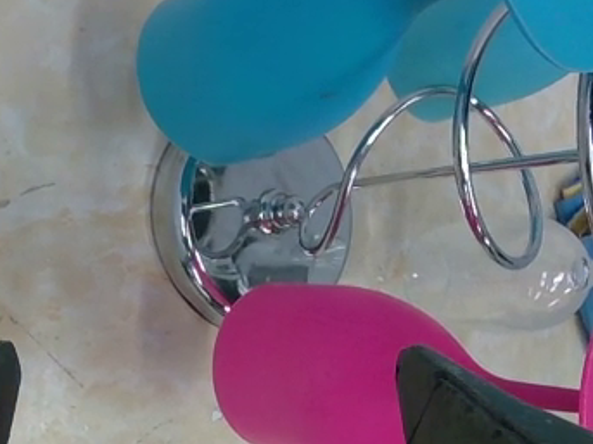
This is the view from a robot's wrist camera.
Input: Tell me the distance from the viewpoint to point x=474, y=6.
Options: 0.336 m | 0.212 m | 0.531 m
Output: 0.336 m
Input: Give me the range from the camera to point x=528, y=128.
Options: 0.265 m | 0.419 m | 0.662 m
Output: 0.662 m
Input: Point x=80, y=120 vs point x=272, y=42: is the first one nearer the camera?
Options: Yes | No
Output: No
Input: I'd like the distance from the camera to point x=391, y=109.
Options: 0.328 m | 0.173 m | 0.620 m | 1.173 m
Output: 0.328 m
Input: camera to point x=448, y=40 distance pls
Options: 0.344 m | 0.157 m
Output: 0.344 m
